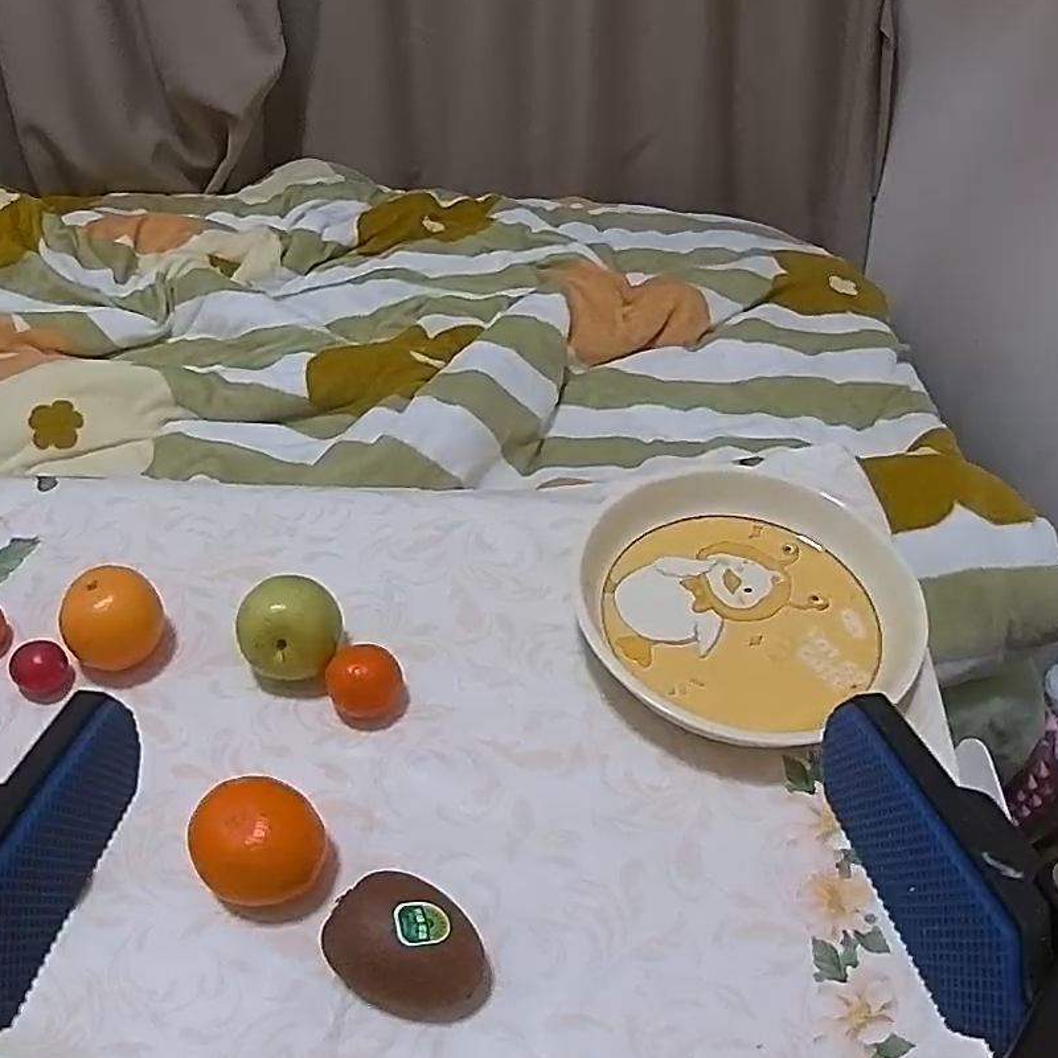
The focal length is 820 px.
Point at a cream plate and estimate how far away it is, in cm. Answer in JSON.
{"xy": [734, 599], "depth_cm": 44.3}
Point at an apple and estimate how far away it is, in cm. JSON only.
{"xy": [286, 618], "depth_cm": 38.4}
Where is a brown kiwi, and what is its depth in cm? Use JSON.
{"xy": [404, 946], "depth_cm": 26.4}
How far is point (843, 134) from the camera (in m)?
1.333
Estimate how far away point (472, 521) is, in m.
0.505
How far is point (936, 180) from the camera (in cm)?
110.3
